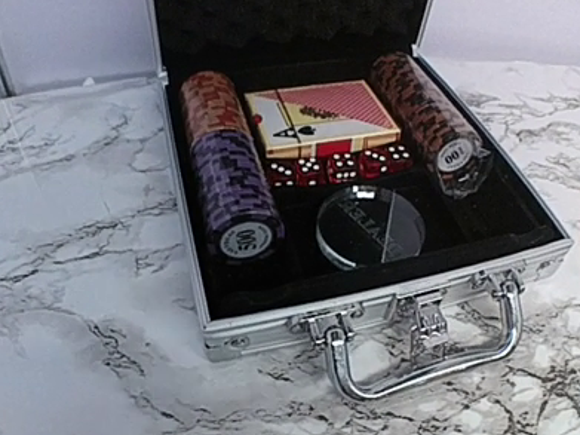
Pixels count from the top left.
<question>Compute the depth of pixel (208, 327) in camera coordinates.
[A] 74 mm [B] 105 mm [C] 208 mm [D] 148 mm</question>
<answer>[C] 208 mm</answer>
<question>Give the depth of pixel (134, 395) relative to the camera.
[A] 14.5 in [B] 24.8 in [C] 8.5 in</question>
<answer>[C] 8.5 in</answer>
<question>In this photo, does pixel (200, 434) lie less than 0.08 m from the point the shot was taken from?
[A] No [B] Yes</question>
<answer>[A] No</answer>
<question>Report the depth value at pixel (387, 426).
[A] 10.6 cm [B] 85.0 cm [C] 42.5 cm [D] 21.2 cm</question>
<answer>[D] 21.2 cm</answer>
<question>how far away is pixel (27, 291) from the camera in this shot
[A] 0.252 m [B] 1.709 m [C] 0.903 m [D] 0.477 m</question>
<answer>[A] 0.252 m</answer>
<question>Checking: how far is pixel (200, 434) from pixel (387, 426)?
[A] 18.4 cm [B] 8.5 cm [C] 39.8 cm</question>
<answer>[B] 8.5 cm</answer>
